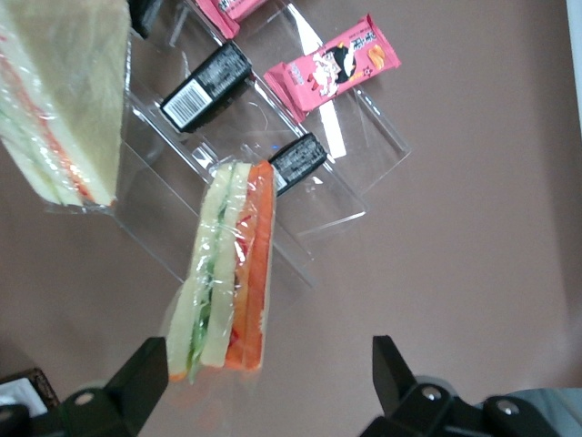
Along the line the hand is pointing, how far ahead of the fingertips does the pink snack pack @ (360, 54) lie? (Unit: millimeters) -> Around 202mm to go.
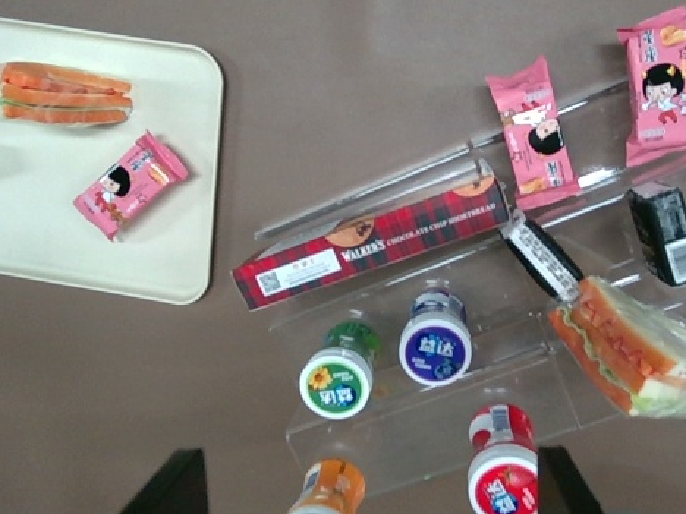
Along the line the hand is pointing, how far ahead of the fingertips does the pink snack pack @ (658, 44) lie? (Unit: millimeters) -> Around 335mm to go.
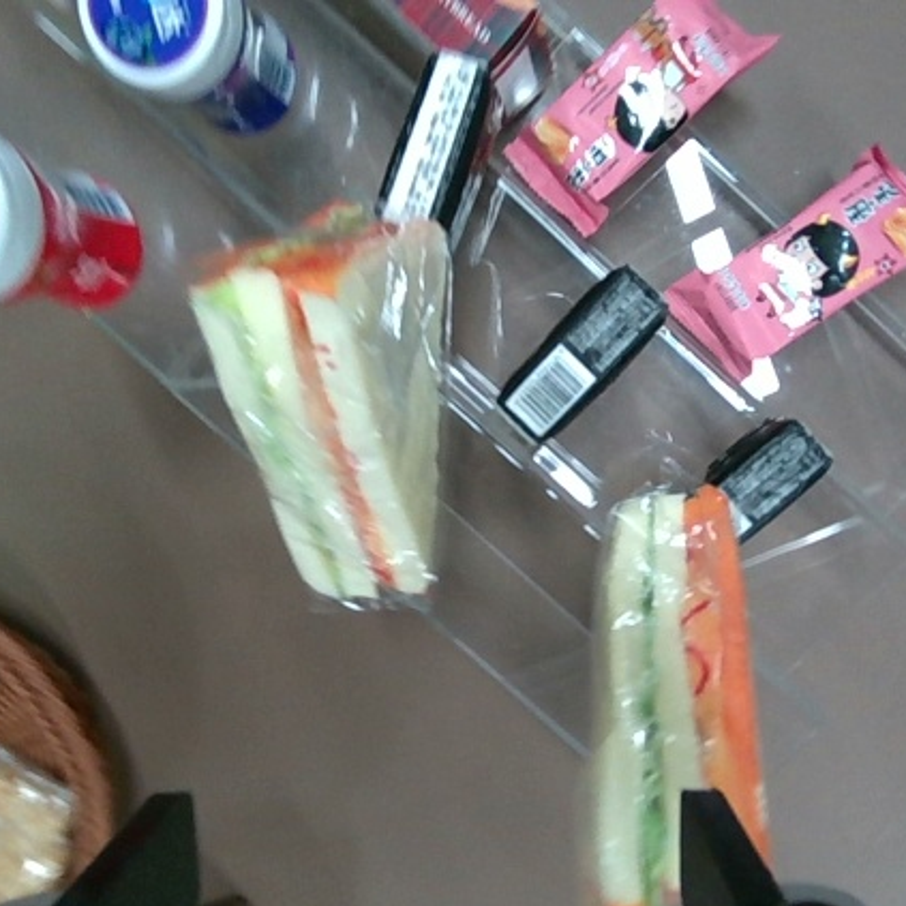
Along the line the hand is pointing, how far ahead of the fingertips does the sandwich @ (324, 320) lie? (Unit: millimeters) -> Around 72mm to go.
